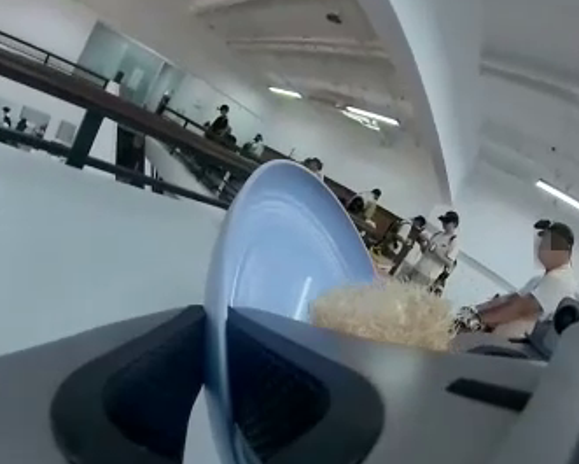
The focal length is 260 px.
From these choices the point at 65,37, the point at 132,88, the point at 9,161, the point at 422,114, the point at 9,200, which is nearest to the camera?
the point at 9,200

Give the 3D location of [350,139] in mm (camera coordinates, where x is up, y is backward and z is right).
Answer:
(2036, -5949, 1455)

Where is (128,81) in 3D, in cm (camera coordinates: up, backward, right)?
(361.5, -486.2, -373.0)

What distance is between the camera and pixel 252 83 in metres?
6.443

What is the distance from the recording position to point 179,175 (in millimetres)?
4541

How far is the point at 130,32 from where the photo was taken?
159.82 inches

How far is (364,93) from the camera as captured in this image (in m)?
5.377

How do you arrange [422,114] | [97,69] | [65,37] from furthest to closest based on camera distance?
[97,69], [65,37], [422,114]

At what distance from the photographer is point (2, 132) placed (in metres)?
0.420

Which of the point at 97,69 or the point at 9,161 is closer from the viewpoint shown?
the point at 9,161

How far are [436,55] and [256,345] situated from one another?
105.98 inches

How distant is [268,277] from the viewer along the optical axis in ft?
0.577

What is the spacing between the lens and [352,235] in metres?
0.245

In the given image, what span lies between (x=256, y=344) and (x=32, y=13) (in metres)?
6.994

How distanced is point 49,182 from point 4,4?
6572 mm

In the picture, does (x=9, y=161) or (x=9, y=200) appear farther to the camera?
(x=9, y=161)

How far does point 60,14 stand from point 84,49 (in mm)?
982

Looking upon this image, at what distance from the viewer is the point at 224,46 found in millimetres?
5769

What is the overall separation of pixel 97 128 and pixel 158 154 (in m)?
5.122

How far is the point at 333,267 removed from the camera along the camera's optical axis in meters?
0.237

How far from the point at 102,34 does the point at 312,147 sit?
5687 millimetres

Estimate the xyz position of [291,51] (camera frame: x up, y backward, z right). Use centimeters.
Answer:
(389.8, -510.4, 25.3)

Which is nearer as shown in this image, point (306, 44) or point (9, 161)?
point (9, 161)
